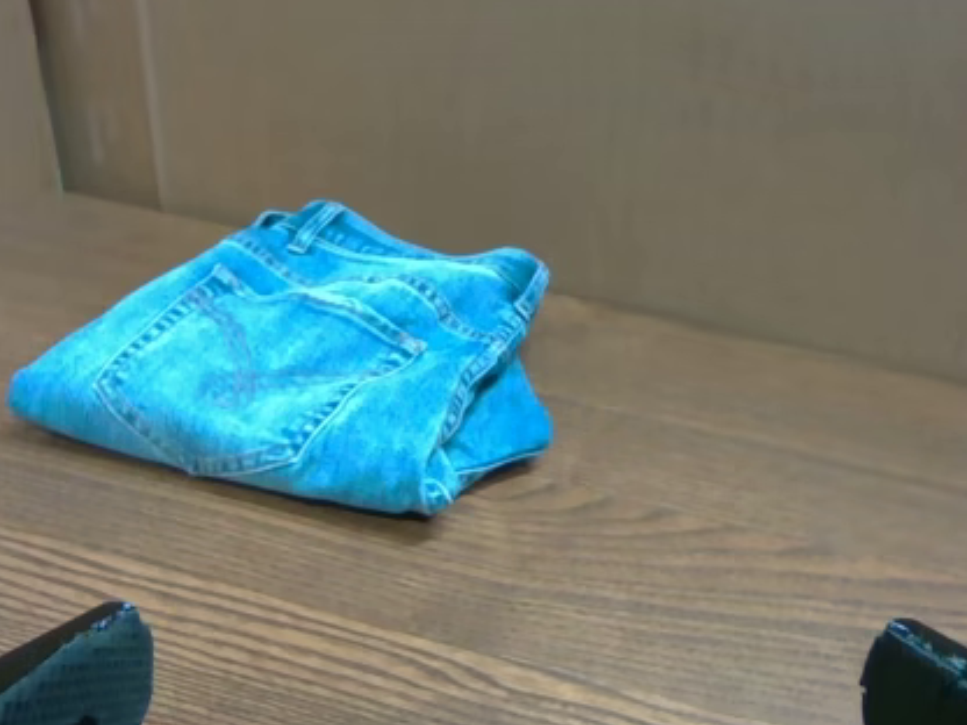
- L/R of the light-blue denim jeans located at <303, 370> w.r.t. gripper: Left
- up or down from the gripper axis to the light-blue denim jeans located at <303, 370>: Down
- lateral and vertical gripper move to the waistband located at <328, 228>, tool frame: 12.5cm left, 5.9cm down
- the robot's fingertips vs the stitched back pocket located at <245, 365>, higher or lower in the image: Lower
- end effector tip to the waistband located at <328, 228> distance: 44.9cm
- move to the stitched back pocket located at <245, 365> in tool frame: 13.8cm left, 9.1cm down, 28.0cm forward
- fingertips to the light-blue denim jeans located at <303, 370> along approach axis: 28.9cm
